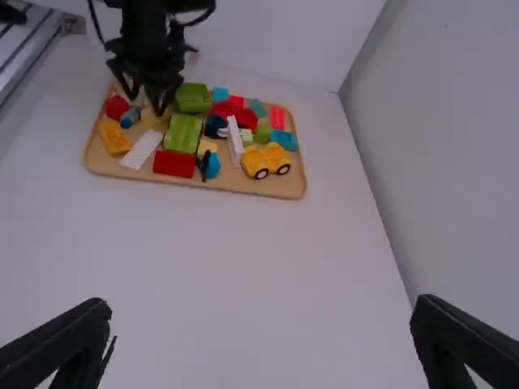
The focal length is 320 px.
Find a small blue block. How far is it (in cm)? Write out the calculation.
Location: (284, 138)
Endpoints: (270, 137), (297, 143)
Apparent size = √((297 - 270)² + (143 - 137)²) = 28 px
True size ≈ 5.6 cm
Depth = focal length · true size / apparent size = 320 · 5.6 / 28 = 64.0 cm
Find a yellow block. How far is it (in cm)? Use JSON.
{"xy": [204, 146], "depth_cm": 56.1}
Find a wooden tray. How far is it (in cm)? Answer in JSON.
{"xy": [290, 185], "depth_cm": 58.7}
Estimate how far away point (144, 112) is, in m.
0.58
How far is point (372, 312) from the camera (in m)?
0.48
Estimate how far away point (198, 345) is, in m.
0.38
